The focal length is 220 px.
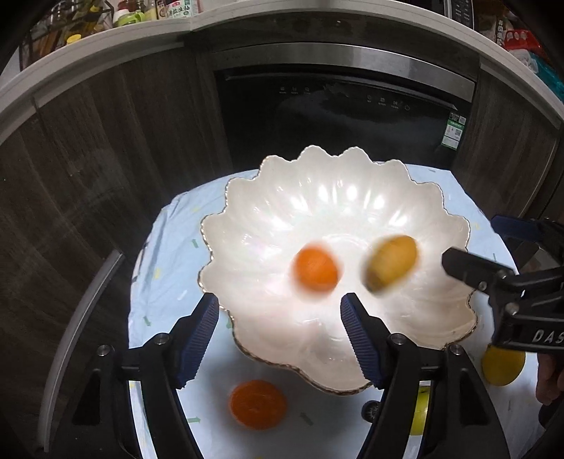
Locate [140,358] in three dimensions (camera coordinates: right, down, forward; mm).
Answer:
(-52, 44, 60)

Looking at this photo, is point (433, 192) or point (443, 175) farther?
point (443, 175)

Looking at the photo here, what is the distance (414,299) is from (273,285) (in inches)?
5.98

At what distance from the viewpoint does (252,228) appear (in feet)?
0.789

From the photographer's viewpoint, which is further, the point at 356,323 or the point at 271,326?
the point at 271,326

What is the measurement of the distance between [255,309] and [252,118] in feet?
1.530

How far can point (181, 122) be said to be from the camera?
41.9 centimetres

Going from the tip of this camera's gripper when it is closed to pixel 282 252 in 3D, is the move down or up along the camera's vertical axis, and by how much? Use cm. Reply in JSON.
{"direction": "up", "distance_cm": 2.2}

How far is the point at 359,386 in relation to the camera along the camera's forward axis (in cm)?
10.4

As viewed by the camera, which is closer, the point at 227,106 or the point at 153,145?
the point at 153,145

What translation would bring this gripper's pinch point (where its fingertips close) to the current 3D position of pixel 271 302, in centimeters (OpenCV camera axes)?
(-0.7, 2.4, 7.0)

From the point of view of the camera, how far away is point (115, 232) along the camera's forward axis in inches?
13.13

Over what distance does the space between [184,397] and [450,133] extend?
61.5cm

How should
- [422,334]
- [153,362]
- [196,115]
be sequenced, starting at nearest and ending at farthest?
1. [153,362]
2. [422,334]
3. [196,115]

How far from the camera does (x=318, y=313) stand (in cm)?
19.8

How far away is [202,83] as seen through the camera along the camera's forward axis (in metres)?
0.417

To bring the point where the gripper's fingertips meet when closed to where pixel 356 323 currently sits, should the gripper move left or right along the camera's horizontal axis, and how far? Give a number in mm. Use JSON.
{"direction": "right", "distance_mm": 35}

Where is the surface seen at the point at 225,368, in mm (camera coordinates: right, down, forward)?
(-49, 118, 171)

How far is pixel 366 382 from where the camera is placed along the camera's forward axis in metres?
0.109

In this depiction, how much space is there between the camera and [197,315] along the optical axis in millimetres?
89

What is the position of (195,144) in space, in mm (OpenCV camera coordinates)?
(-216, -248, 495)

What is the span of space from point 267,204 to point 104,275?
1.149ft

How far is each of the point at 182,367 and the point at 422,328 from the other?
0.654 feet

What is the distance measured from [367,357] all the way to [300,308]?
0.424 ft

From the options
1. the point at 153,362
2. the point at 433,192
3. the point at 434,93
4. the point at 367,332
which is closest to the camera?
the point at 153,362

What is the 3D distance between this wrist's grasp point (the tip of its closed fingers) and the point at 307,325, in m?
0.077

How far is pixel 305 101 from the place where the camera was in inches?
15.82
